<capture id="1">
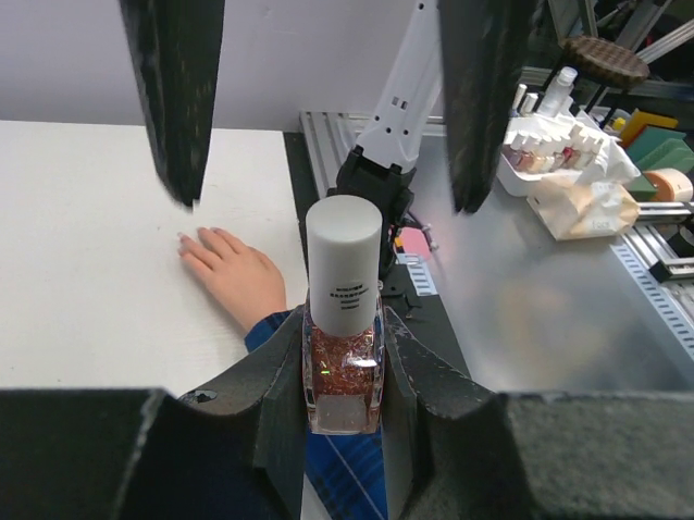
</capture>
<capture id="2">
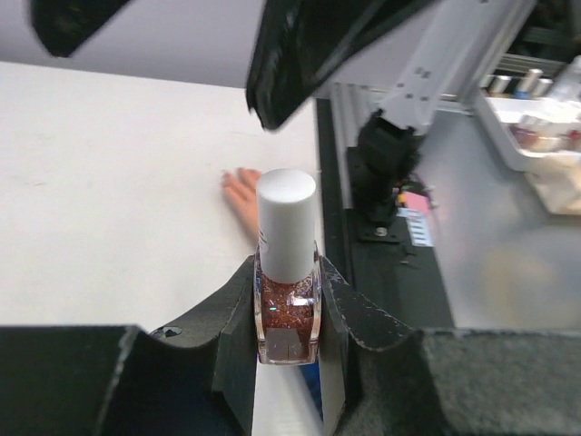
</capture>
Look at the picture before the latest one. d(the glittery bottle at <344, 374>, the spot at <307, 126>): 692 millimetres
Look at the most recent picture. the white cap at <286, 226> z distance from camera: 93 millimetres
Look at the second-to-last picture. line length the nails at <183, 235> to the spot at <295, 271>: 143 millimetres
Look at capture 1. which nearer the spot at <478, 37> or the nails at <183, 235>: the spot at <478, 37>
